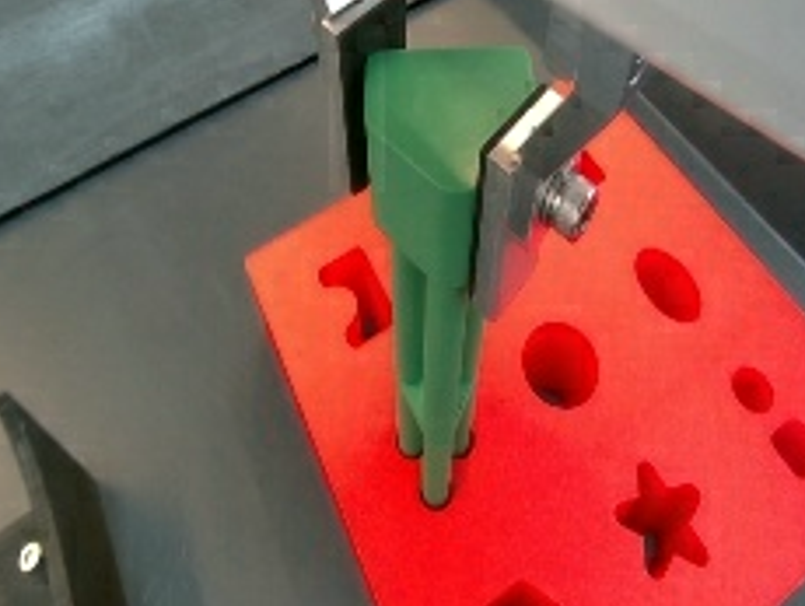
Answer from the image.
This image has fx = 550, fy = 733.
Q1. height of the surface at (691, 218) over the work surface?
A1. 1.9 inches

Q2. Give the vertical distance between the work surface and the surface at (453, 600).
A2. 1.9 inches

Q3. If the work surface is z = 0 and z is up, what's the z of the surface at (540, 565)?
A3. 1.9 inches

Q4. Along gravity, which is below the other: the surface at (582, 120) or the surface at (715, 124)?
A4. the surface at (715, 124)

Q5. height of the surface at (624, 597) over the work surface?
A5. 1.9 inches

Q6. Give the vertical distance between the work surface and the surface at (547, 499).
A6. 1.9 inches

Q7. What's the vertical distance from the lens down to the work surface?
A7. 10.7 inches

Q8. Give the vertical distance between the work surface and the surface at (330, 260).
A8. 1.9 inches

